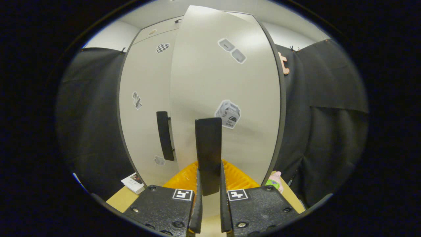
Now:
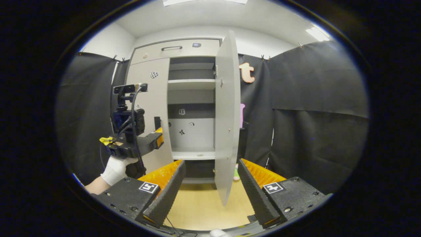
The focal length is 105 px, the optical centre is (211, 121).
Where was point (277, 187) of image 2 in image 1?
on the gripper
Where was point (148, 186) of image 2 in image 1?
on the gripper
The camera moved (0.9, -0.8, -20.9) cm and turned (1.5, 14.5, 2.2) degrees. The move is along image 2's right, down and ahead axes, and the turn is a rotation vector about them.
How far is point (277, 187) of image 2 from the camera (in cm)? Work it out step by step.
Same point in image 1: it moves with the camera, so can't triangulate
Estimated depth ≈ 6.0 cm
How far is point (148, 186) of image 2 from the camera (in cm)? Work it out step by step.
Same point in image 1: it moves with the camera, so can't triangulate
Estimated depth ≈ 6.3 cm
